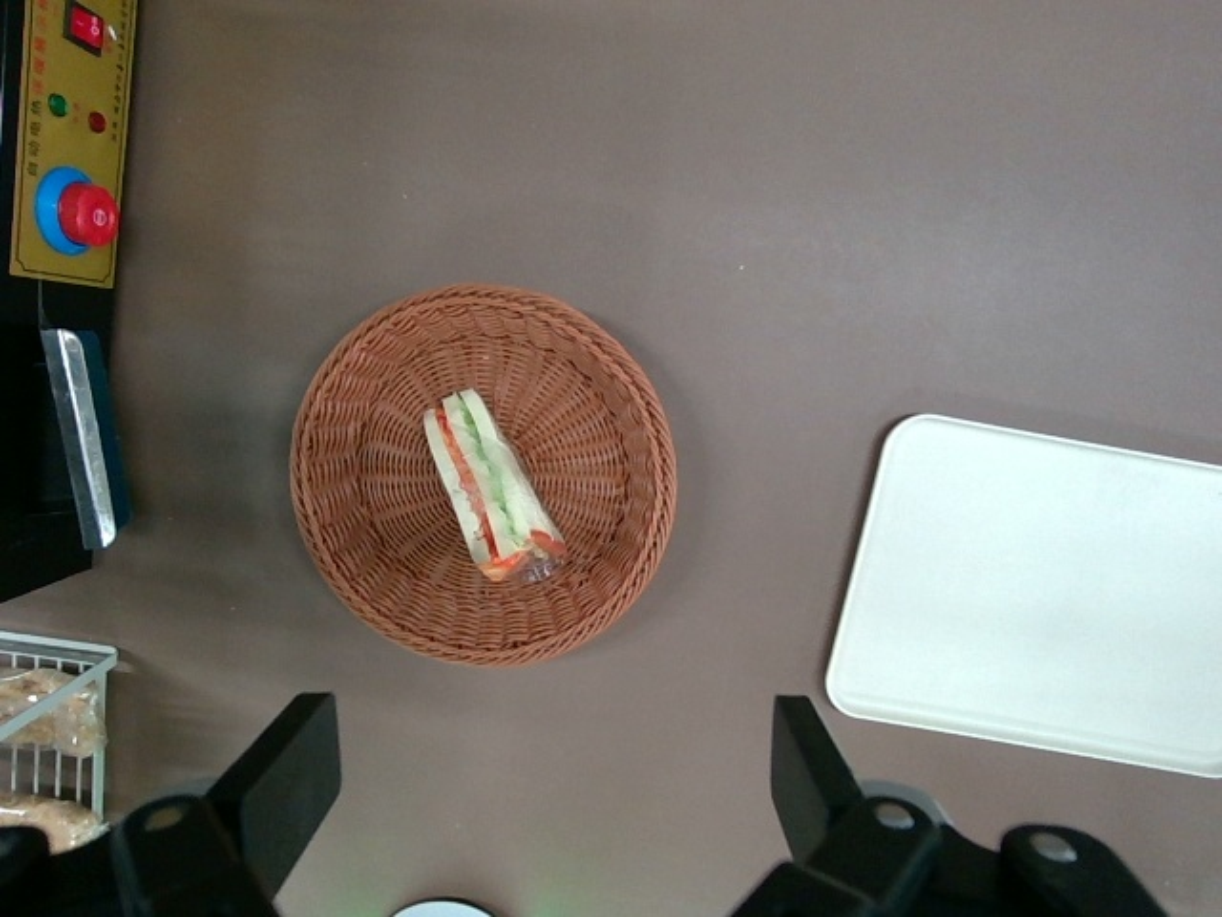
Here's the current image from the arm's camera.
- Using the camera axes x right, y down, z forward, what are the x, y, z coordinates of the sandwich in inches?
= (-2.6, 2.0, 19.6)
